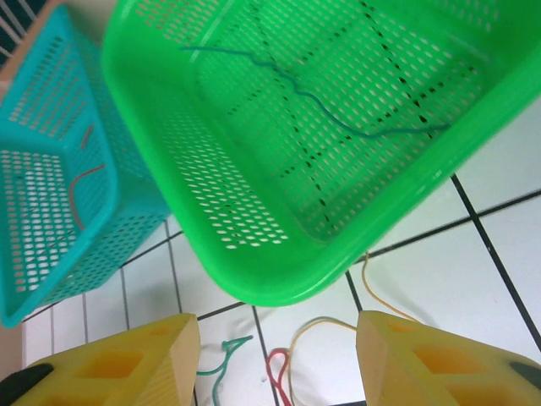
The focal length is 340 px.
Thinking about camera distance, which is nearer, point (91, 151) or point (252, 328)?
point (252, 328)

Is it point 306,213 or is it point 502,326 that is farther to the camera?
point 306,213

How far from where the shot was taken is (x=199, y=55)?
41.0cm

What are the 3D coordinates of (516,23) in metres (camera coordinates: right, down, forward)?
(0.145, -0.108, 0.195)

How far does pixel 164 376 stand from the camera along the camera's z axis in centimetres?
6.7

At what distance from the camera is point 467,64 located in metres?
0.238

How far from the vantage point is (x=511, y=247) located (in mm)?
211

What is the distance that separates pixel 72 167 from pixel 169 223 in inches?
11.06

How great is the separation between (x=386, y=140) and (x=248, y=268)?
14.8cm

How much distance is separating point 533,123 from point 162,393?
0.850 ft

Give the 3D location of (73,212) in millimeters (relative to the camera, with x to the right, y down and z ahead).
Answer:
(-309, 10, 519)

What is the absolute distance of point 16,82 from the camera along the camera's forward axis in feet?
1.607

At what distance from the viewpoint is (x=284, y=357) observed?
289mm

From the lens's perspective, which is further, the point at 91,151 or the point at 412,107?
the point at 91,151

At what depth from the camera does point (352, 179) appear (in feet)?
0.904

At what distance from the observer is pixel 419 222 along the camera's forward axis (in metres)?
0.244

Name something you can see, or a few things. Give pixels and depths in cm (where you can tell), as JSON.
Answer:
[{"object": "green basket", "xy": [254, 288], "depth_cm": 20.1}, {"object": "teal basket", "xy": [34, 279]}]

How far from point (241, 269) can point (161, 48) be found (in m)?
0.304
